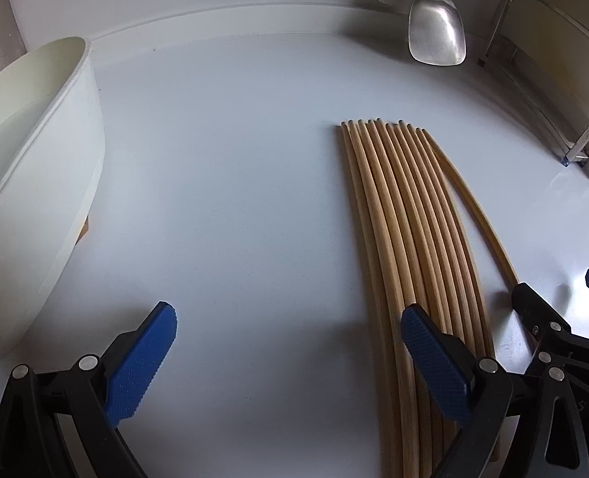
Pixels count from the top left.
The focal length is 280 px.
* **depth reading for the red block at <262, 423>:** not in this picture
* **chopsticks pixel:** <408, 264>
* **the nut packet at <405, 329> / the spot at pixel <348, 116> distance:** not found
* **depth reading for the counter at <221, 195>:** 157mm
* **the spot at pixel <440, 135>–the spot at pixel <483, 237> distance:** 97mm
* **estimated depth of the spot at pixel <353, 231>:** 152mm
